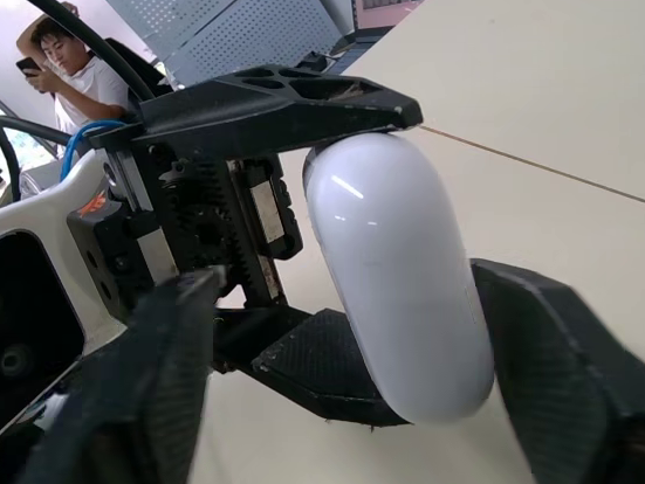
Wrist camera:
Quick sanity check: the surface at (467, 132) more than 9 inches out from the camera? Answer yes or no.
Yes
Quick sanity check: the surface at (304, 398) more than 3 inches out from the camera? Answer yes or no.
Yes
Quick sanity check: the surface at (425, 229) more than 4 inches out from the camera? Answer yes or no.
No
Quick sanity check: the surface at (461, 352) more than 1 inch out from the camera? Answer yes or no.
Yes
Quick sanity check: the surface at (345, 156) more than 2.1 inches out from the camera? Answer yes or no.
Yes
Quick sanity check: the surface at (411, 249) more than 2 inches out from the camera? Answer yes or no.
Yes
